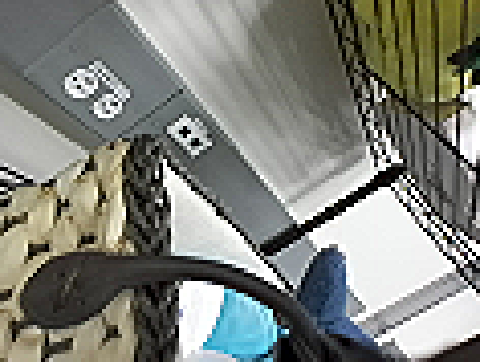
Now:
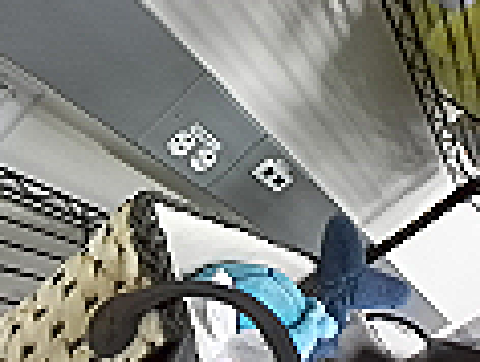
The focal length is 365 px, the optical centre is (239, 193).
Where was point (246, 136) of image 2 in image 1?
[160, 86]
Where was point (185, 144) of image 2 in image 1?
[85, 85]
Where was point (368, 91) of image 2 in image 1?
[298, 59]
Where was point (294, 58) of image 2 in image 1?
[220, 7]
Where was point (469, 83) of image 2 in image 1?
[392, 54]
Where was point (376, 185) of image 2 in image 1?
[303, 162]
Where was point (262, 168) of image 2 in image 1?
[177, 127]
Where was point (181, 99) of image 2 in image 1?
[79, 29]
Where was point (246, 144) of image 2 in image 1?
[160, 96]
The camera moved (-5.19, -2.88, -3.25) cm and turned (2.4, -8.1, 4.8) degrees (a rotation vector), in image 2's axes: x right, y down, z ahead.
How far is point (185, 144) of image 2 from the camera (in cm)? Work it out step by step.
In image 1: (85, 85)
Lens distortion: small
With the camera's turn undone = (85, 85) rotated by (-2.4, 8.1, -4.8) degrees = (137, 117)
Parallax in x = 137 - 185 = -48 px
Pixels from centre = 137 - 239 = -102 px
Depth = (focal length * move right - pixels from centre * move ahead) / parallax = (365 * (-5.19) - (-102) * (-3.25)) / (-48) = (-1894.35 - 331.5) / (-48) = -2225.85 / (-48) = 46.4 cm
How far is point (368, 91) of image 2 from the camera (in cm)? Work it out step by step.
In image 1: (298, 59)
Lens distortion: small
With the camera's turn undone = (298, 59) rotated by (-2.4, 8.1, -4.8) degrees = (340, 66)
Parallax in x = 340 - 368 = -28 px
Pixels from centre = 340 - 239 = 101 px
Depth = (focal length * move right - pixels from centre * move ahead) / parallax = (365 * (-5.19) - 101 * (-3.25)) / (-28) = (-1894.35 - (-328.25)) / (-28) = -1566.1 / (-28) = 55.9 cm
